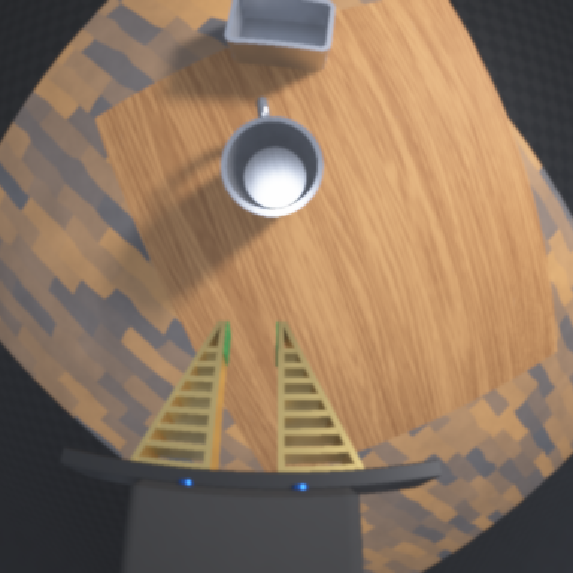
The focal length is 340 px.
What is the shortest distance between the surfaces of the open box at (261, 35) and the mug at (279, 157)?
Roughly 0.058 m

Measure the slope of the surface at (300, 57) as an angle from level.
Roughly 90°

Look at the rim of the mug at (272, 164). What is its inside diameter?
Roughly 0.067 m

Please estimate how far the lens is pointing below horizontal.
Roughly 78°

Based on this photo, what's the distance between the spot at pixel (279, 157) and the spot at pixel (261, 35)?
Roughly 0.140 m

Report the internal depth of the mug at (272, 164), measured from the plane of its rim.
Roughly 0.084 m

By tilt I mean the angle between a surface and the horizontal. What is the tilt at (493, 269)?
Roughly 0°

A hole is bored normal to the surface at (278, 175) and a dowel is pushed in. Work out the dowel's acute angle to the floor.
Roughly 90°

